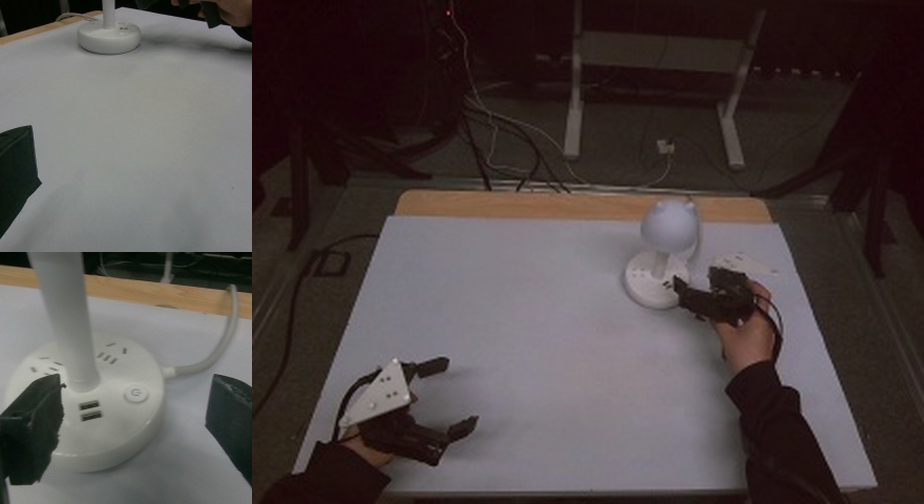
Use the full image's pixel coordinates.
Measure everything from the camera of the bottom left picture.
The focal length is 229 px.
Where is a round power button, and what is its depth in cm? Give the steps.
Location: (133, 394)
Opposite edges: (124, 393), (148, 393)
Span in the image = 148 - 124 = 24 px
Physical span ≈ 1.7 cm
Distance from the camera = focal length · physical span / span in the image = 229 · 1.7 / 24 = 16.2 cm
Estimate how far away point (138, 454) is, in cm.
16.0
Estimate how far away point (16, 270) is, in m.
0.408
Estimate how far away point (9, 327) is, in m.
0.268
